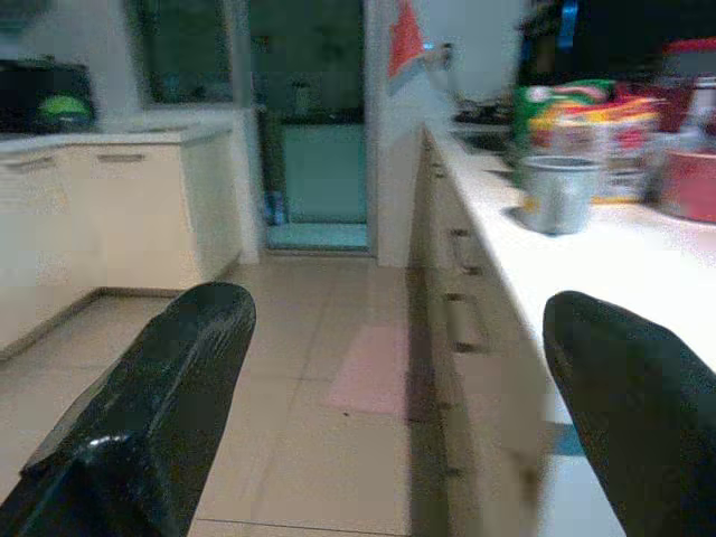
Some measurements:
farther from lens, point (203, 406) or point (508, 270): point (508, 270)
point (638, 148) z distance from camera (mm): 602
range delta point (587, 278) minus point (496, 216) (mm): -191
